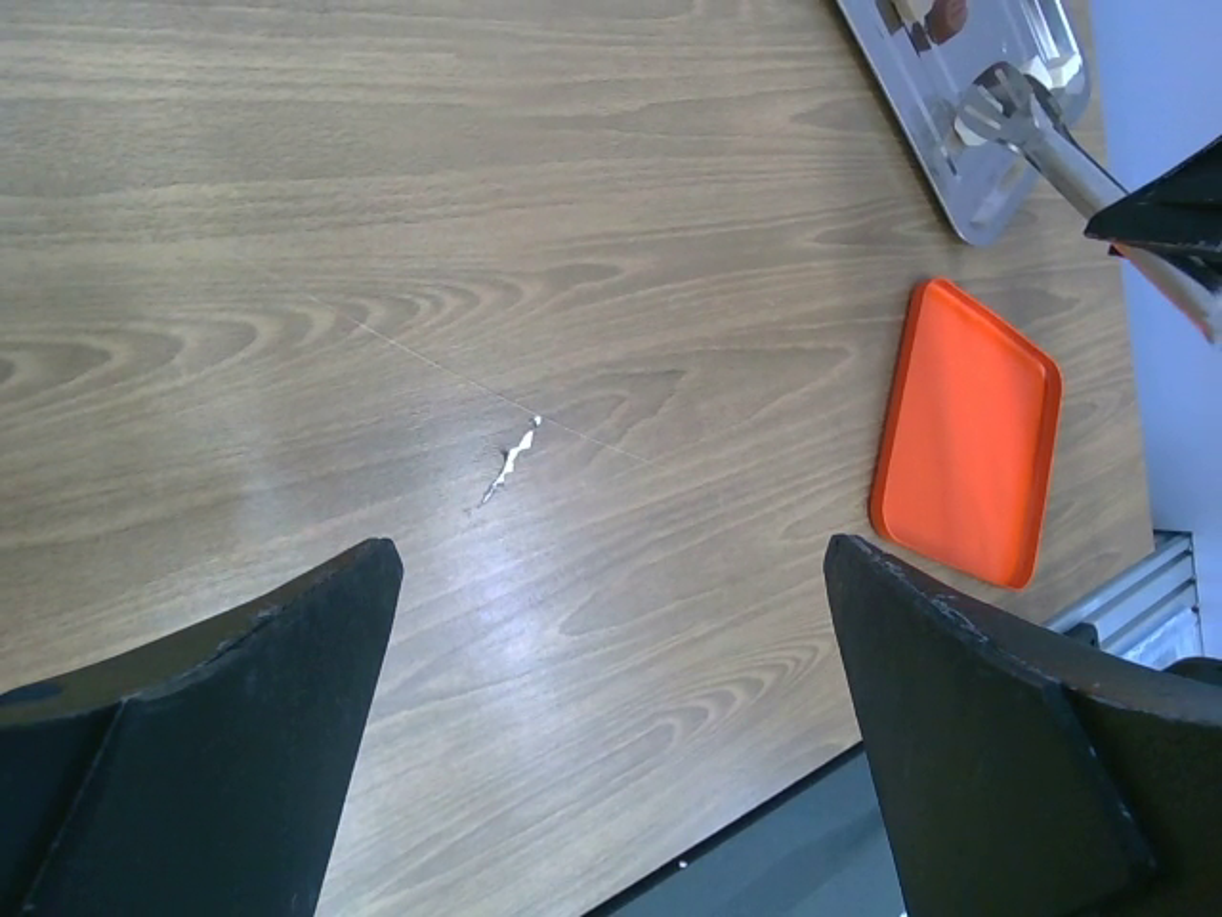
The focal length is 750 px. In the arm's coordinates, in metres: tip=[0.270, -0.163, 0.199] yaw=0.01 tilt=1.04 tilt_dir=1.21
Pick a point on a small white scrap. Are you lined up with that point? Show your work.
Small white scrap: pixel (537, 421)
Spot straight below the gripper: (372, 526)
Gap right in the picture ≈ 0.076 m
Gap up in the picture ≈ 0.048 m
Picture right, in the arm's axes = (cos(yaw), sin(yaw)) = (cos(0.01), sin(0.01)) = (1.000, 0.010)
Picture up, in the arm's axes = (-sin(yaw), cos(yaw)) = (-0.010, 1.000)
Move = gap right × picture right + gap up × picture up = 0.076 × (1.000, 0.010) + 0.048 × (-0.010, 1.000) = (0.076, 0.049) m
Goal = tip + move = (0.270, -0.163) + (0.076, 0.049) = (0.346, -0.114) m
Length of the move = √(0.076² + 0.049²) = 0.090 m
Lined up (within 0.02 m)? 0.090 ≥ 0.02, so no
